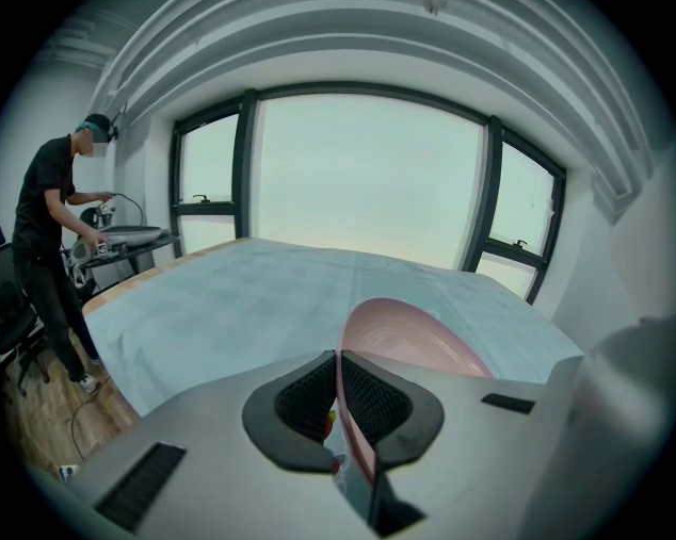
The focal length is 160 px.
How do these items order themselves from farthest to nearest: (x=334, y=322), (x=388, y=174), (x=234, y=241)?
(x=388, y=174), (x=234, y=241), (x=334, y=322)

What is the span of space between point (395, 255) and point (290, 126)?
1.148 m

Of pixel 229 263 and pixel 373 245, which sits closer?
pixel 229 263

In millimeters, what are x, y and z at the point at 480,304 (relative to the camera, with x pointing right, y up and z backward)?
(439, -105, -395)

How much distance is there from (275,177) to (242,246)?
24.94 inches

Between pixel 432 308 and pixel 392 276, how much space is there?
190mm

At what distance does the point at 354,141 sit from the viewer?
2.764ft

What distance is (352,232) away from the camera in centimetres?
105.7

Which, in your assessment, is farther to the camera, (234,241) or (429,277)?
(234,241)

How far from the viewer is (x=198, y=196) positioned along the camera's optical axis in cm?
107.9

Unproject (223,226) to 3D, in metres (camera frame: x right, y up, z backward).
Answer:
(-0.946, 0.362, -1.141)

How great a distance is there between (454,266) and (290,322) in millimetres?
1212

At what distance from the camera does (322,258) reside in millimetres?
620

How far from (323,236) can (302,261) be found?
573 mm

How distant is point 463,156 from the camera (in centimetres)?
75.9

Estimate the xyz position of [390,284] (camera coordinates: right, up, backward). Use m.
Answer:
(0.156, -0.044, -0.461)

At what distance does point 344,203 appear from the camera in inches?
39.19

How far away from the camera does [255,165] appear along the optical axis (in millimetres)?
972

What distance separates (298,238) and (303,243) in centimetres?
5.5

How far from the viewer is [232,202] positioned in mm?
998

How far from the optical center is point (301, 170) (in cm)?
95.4

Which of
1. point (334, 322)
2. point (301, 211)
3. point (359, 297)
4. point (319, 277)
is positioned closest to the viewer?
point (334, 322)
